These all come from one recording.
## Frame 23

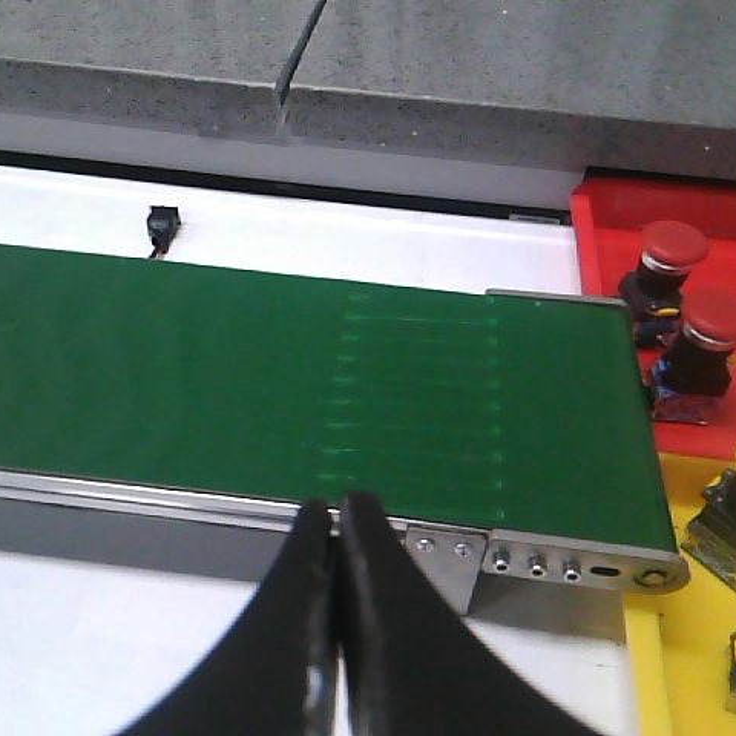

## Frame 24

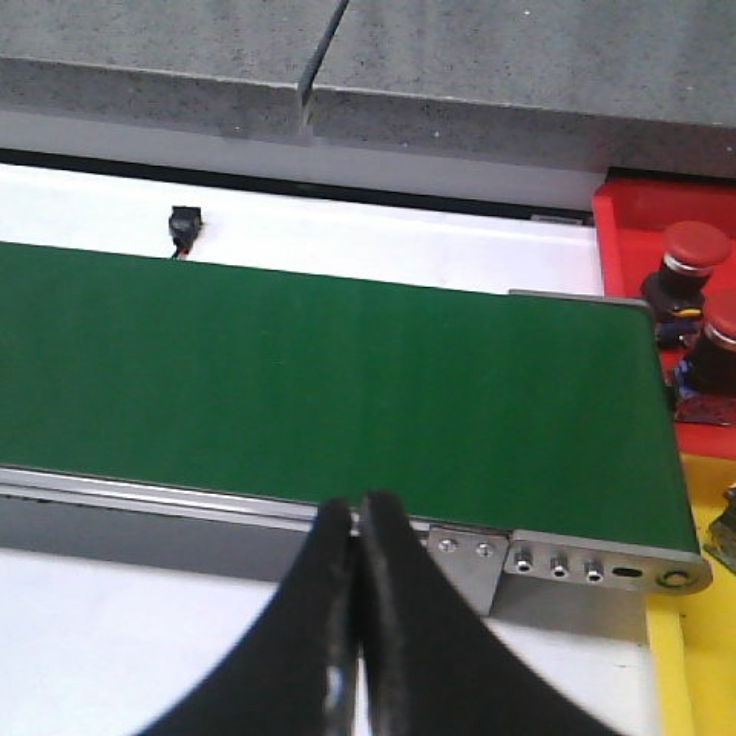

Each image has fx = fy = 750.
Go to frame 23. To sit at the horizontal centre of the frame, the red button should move left.
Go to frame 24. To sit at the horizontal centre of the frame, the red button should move left.
